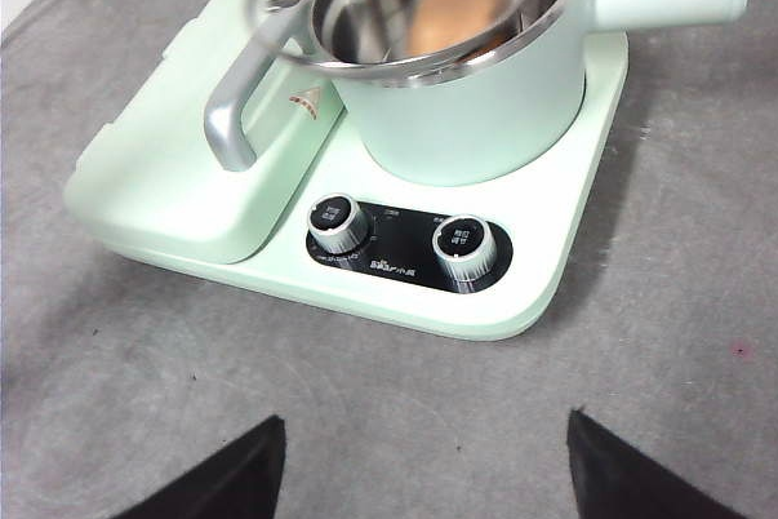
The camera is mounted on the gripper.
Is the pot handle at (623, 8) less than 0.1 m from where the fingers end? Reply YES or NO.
NO
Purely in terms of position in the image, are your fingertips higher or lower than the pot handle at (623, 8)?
lower
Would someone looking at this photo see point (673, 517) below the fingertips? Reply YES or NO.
YES
